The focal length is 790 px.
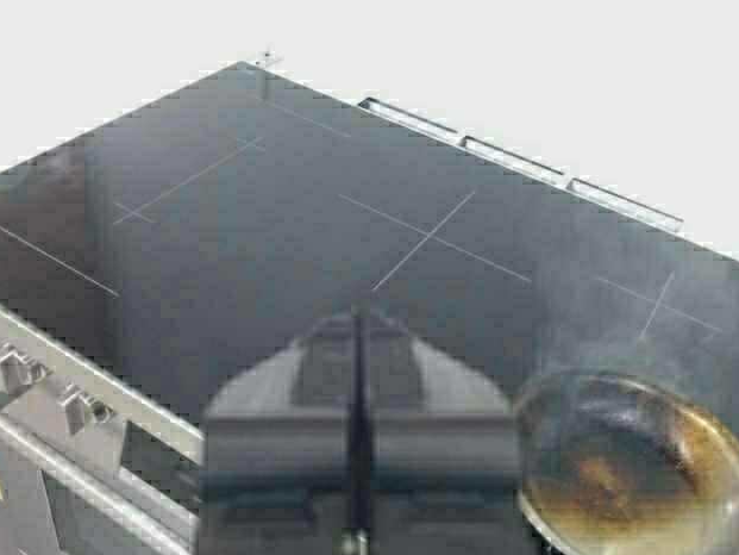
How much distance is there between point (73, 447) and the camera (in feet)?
2.34

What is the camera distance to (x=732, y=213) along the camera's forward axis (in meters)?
0.89

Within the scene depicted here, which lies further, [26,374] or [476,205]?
[476,205]

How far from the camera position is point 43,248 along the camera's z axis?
2.405 ft

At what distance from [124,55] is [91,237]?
15.59 inches

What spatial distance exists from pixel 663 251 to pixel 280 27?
0.57 meters

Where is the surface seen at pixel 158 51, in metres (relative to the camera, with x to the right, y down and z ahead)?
(-0.284, -0.304, 1.077)

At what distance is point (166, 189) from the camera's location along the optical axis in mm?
826

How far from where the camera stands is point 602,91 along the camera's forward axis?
89.3cm

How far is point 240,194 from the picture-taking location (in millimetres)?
834

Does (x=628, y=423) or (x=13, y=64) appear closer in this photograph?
(x=628, y=423)

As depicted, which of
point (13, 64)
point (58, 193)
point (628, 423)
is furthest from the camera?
point (13, 64)

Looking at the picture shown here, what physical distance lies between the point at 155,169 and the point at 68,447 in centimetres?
30.4

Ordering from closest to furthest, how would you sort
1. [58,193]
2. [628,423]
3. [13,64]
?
1. [628,423]
2. [58,193]
3. [13,64]

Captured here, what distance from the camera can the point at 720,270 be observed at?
840 mm

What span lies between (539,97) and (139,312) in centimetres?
52.9

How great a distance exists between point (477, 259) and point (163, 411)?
0.35 metres

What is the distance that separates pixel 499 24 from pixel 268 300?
0.44m

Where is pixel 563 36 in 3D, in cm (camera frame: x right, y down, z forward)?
(21.4, -26.7, 88.3)

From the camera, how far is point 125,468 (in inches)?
26.32

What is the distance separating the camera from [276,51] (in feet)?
3.56

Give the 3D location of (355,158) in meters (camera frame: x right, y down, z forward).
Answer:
(-0.017, -0.137, 0.918)
